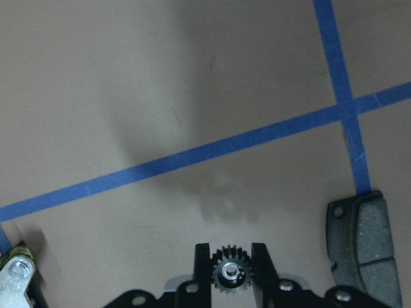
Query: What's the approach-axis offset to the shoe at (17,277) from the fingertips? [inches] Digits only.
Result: 0.7
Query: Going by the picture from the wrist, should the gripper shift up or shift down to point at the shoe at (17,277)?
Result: down
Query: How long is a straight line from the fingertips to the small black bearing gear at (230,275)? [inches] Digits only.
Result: 0.3
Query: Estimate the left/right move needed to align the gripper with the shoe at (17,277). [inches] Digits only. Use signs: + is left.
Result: +5.1
